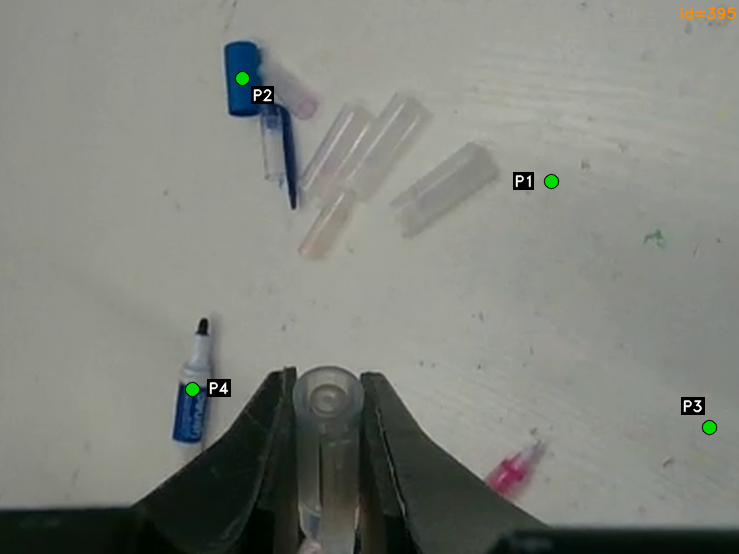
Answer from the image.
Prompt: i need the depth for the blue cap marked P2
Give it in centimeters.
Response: 32.3 cm

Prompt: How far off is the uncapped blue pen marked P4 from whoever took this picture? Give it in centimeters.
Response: 34.3 cm

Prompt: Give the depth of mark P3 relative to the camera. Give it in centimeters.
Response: 22.8 cm

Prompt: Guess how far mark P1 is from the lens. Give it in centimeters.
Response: 25.6 cm

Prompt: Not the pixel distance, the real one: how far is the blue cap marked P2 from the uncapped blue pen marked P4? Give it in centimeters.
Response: 14.3 cm

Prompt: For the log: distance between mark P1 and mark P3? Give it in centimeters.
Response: 9.2 cm

